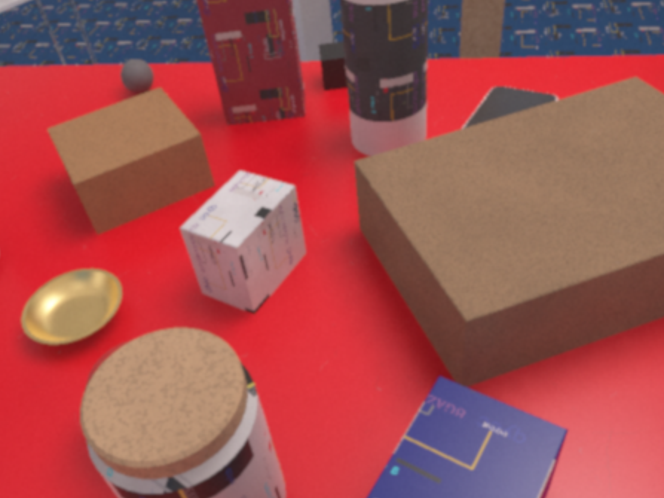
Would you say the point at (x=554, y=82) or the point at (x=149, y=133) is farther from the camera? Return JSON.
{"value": "point at (x=554, y=82)"}

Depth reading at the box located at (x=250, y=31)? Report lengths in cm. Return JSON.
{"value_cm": 64.0}

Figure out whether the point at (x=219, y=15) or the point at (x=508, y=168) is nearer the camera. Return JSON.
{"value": "point at (x=508, y=168)"}

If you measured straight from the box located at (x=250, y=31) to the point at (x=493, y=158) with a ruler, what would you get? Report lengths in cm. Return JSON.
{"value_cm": 29.1}

